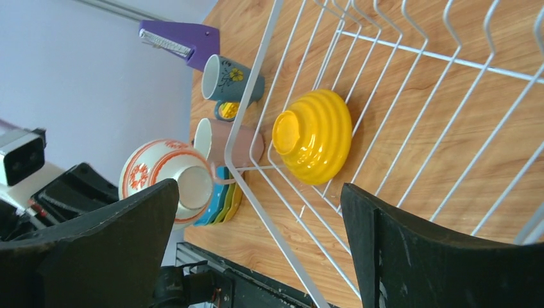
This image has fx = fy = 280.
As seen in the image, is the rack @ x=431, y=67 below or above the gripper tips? Above.
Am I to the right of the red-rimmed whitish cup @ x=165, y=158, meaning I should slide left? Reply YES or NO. YES.
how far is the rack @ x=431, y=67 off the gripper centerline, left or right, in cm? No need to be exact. 17 centimeters to the right.
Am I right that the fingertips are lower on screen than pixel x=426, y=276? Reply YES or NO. NO.
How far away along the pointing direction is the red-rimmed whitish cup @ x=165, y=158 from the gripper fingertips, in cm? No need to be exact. Approximately 10 centimeters.
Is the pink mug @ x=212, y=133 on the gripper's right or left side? Left.
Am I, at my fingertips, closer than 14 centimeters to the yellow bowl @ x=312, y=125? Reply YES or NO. NO.
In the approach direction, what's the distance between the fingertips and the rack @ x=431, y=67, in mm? Approximately 162 millimeters.
